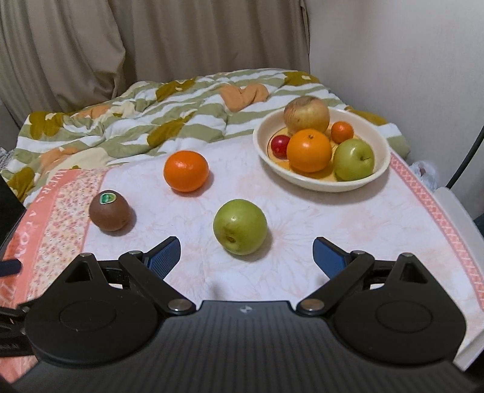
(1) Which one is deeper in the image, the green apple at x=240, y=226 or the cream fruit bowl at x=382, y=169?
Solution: the cream fruit bowl
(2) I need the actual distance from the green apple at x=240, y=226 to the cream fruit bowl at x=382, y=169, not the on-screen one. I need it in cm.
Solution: 18.8 cm
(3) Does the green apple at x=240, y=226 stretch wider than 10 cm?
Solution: no
